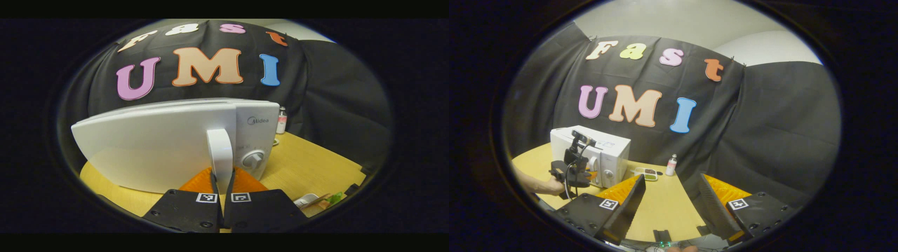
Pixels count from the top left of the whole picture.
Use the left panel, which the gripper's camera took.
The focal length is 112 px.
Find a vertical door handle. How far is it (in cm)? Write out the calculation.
Pixel: (220, 154)
Edges: (211, 162), (233, 158)
Apparent size = √((233 - 211)² + (162 - 158)²) = 22 px
Real size ≈ 2.2 cm
Depth = focal length × real size / apparent size = 112 × 2.2 / 22 = 11.2 cm
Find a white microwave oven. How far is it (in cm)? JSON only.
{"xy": [157, 147], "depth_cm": 12.0}
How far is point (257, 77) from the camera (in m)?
0.53
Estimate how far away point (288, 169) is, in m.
0.27
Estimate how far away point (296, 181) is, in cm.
21.6
